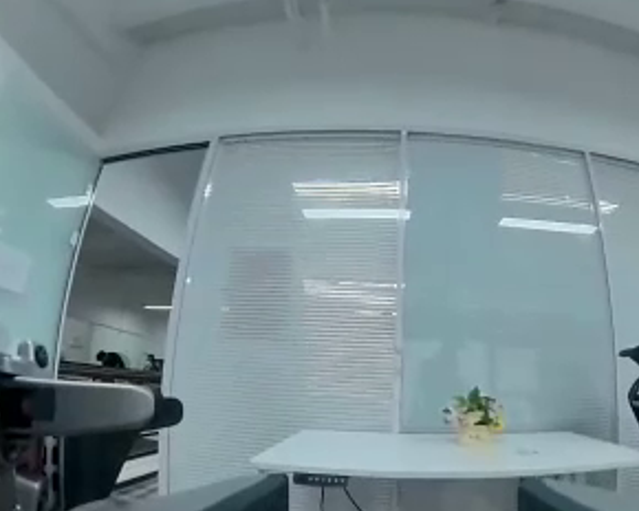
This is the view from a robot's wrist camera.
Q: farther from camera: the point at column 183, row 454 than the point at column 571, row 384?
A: Yep.
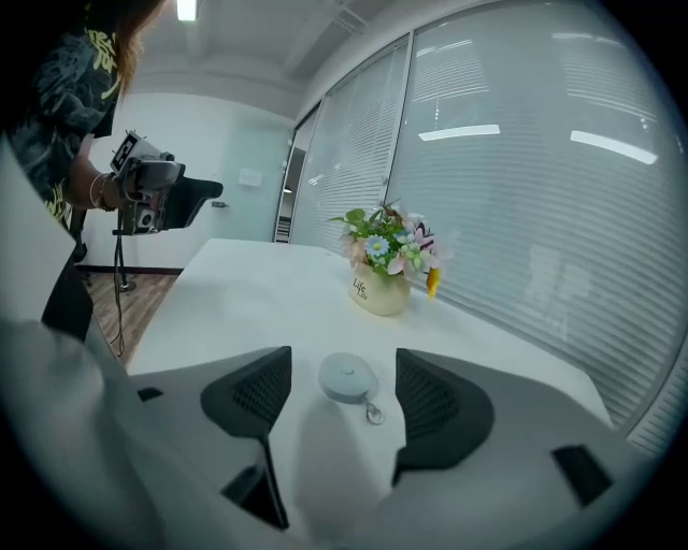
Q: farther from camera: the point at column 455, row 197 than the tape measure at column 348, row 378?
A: Yep.
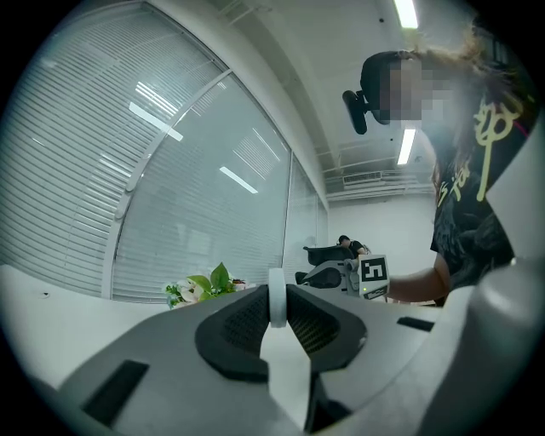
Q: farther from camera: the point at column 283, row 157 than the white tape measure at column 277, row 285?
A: Yep.
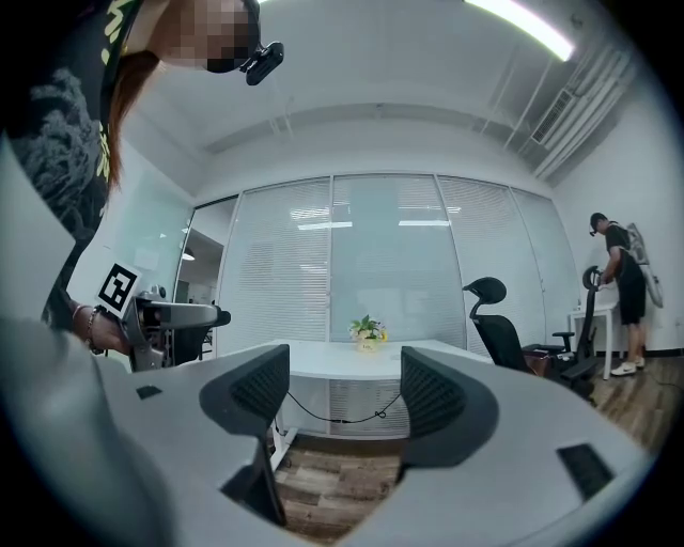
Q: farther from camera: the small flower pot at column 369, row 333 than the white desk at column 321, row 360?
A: Yep.
